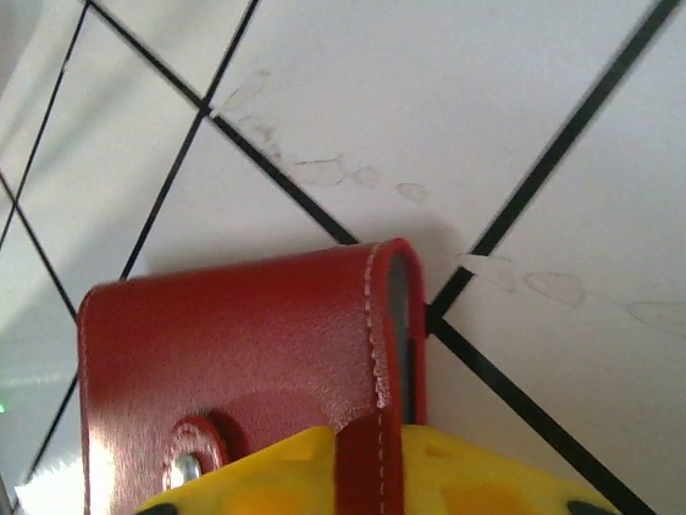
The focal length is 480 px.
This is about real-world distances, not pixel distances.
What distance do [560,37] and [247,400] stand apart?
95mm

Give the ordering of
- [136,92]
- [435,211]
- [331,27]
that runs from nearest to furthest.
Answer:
[435,211] → [331,27] → [136,92]

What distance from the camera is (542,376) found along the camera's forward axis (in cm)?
8.6

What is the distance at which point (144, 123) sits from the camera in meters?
0.17

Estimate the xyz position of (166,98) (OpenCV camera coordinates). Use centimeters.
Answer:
(-5.9, -5.3, 16.4)

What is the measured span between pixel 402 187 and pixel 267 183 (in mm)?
42

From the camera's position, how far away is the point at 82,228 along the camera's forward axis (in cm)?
19.2

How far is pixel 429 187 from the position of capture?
103 millimetres

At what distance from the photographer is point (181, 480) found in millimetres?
111

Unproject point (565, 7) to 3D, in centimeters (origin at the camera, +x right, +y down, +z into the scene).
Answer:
(4.1, -4.6, 8.9)

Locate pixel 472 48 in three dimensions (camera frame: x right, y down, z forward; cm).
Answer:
(2.7, -4.3, 9.9)

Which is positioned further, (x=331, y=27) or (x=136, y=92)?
(x=136, y=92)

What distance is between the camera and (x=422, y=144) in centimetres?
10.5

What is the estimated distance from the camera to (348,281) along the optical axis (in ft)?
0.30

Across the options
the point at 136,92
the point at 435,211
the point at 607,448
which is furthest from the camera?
the point at 136,92

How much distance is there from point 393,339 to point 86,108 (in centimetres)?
17.4

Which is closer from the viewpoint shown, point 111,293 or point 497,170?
point 497,170

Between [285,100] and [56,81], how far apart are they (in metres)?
0.14

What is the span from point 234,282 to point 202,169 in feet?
0.18

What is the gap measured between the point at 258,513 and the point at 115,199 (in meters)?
0.14

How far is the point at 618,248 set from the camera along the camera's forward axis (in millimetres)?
80

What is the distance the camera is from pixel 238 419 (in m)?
0.10
